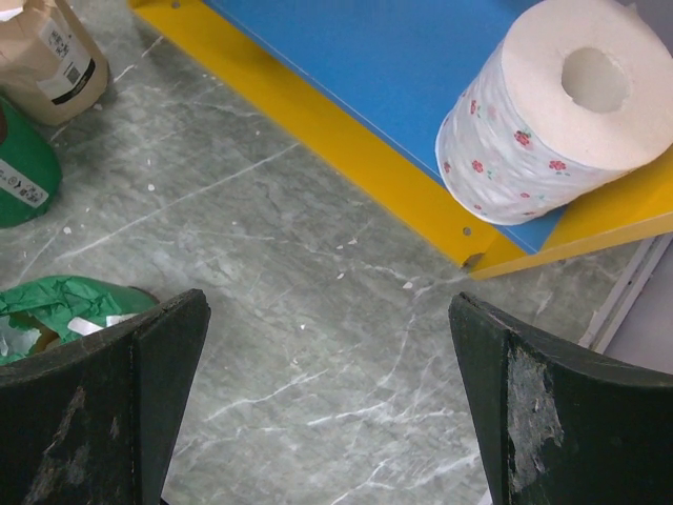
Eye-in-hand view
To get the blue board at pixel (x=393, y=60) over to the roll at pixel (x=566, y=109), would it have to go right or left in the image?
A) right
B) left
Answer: A) right
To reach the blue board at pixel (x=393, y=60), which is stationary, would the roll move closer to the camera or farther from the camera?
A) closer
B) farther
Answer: B) farther
